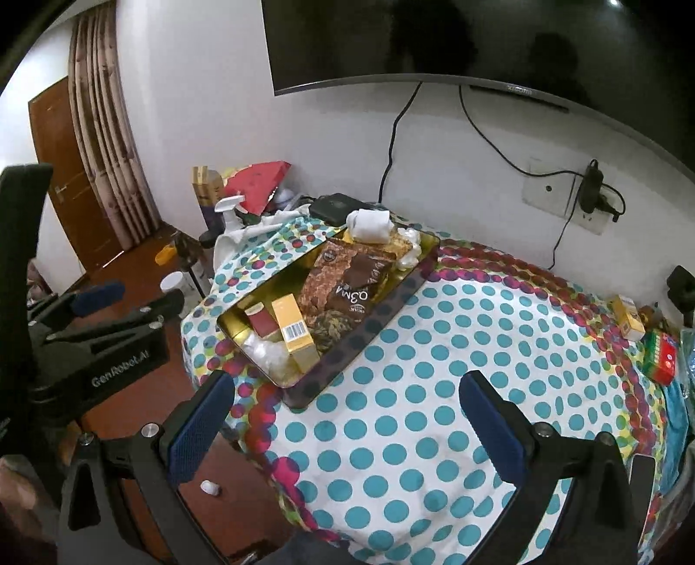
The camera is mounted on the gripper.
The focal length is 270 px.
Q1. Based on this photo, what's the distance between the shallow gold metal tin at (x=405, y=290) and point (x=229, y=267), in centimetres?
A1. Straight line: 35.5 centimetres.

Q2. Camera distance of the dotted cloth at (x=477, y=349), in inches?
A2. It's 12.6 inches away.

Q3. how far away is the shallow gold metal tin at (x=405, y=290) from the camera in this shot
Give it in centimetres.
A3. Roughly 36.9 centimetres from the viewpoint.

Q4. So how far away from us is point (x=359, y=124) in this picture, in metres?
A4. Roughly 0.492 metres from the viewpoint.

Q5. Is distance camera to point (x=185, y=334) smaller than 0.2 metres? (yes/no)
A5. no

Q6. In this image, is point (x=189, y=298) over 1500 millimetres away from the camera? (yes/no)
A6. no

